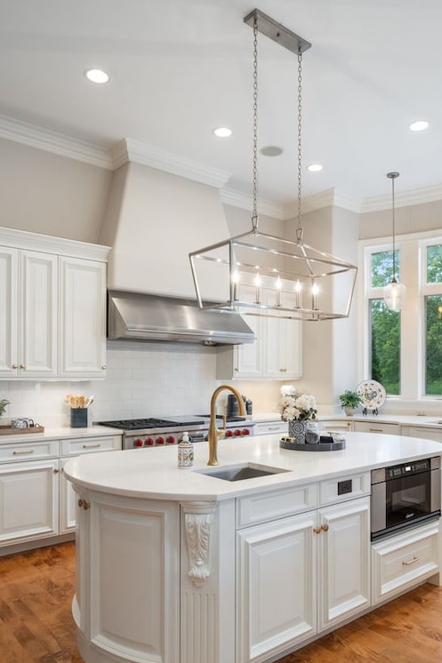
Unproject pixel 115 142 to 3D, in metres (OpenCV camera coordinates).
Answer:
(-0.94, -1.68, 4.75)

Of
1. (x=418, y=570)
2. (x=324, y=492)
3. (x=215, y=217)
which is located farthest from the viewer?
(x=215, y=217)

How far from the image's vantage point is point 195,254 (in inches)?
120

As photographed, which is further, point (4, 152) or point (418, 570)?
point (4, 152)

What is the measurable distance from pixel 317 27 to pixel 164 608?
323cm

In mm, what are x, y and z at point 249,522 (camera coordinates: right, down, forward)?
(123, 825, 2158)

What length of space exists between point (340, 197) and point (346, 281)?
3.14 ft

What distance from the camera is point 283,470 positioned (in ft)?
8.30

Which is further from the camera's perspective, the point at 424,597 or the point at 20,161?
the point at 20,161

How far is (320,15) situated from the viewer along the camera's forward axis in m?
3.04

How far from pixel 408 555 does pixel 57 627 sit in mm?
2043

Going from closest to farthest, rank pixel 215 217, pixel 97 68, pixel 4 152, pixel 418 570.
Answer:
pixel 418 570
pixel 97 68
pixel 4 152
pixel 215 217

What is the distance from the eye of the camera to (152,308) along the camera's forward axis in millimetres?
4686

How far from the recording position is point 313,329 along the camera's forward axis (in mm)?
6086

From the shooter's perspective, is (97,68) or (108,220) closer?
(97,68)

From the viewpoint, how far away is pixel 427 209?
577cm

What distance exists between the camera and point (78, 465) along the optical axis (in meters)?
2.59

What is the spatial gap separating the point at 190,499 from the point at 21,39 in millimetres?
2990

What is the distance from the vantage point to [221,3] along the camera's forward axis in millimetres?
2972

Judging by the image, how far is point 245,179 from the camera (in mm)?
5667

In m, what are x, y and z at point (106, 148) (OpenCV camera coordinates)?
(-1.05, -1.67, 4.88)

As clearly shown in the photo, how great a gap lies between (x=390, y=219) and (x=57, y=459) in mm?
4496

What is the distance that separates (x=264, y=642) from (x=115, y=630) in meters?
0.66
